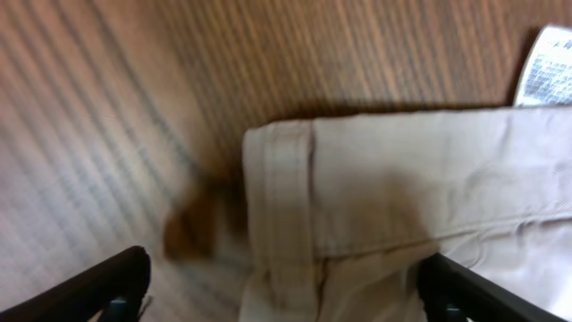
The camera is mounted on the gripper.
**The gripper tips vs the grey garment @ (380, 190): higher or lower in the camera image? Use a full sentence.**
The gripper tips are lower in the camera image.

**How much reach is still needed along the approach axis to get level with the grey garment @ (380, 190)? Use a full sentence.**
Looking down the gripper's axis, the fingertips are behind the grey garment @ (380, 190) by 1.6cm.

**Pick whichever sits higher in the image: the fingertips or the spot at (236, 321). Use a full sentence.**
The fingertips are higher in the image.

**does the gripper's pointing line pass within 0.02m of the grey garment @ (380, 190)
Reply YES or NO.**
NO

